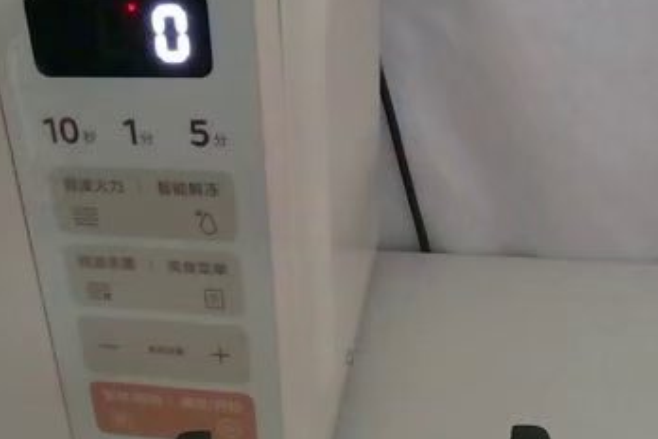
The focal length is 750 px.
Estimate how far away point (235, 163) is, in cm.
21.4
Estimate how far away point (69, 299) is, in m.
0.24
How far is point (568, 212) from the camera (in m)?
0.51
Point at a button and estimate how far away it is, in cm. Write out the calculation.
Position in the image: (138, 409)
Edges: (93, 405), (255, 421)
Apparent span = √((255 - 93)² + (421 - 405)²) = 163 px
Real span ≈ 5.8 cm
Distance = focal length · real span / apparent span = 750 · 5.8 / 163 = 26.7 cm
